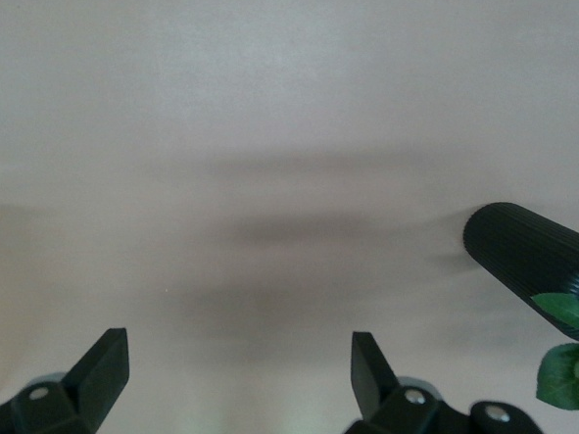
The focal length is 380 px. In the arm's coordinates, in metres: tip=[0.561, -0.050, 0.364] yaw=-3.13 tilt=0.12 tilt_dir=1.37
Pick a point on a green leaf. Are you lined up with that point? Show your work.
Green leaf: at (559, 375)
Where the gripper would land: (263, 182)
Offset right in the picture ≈ 0.243 m
Offset up in the picture ≈ -0.113 m
Picture right, in the arm's axes = (cos(yaw), sin(yaw)) = (cos(-3.13), sin(-3.13)) = (-1.000, -0.012)
Picture up, in the arm's axes = (-sin(yaw), cos(yaw)) = (0.012, -1.000)
Move = offset right × picture right + offset up × picture up = 0.243 × (-1.000, -0.012) + (-0.113) × (0.012, -1.000) = (-0.244, 0.110) m
New position = tip + move = (0.561, -0.050) + (-0.244, 0.110) = (0.317, 0.060) m
Distance to move = √((-0.244)² + 0.110²) = 0.268 m
Lined up (within 0.02 m)? 0.268 ≥ 0.02, so no
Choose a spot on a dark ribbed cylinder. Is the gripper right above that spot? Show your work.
Dark ribbed cylinder: at (520, 262)
Where the gripper would land: (263, 182)
Offset right in the picture ≈ 0.280 m
Offset up in the picture ≈ -0.065 m
Picture right, in the arm's axes = (cos(yaw), sin(yaw)) = (cos(-3.13), sin(-3.13)) = (-1.000, -0.012)
Picture up, in the arm's axes = (-sin(yaw), cos(yaw)) = (0.012, -1.000)
Move = offset right × picture right + offset up × picture up = 0.280 × (-1.000, -0.012) + (-0.065) × (0.012, -1.000) = (-0.281, 0.062) m
New position = tip + move = (0.561, -0.050) + (-0.281, 0.062) = (0.280, 0.012) m
Distance to move = √((-0.281)² + 0.062²) = 0.288 m
Lined up (within 0.02 m)? 0.288 ≥ 0.02, so no
